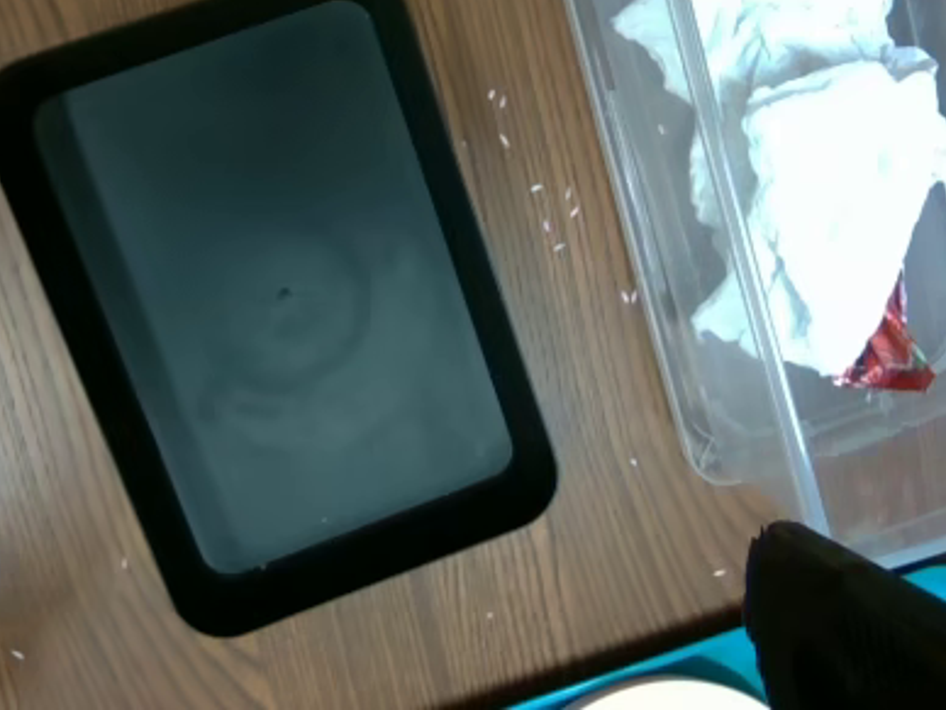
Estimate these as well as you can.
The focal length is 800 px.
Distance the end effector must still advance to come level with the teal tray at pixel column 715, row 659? 22 cm
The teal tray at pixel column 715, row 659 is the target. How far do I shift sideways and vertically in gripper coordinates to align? 19 cm right, 31 cm down
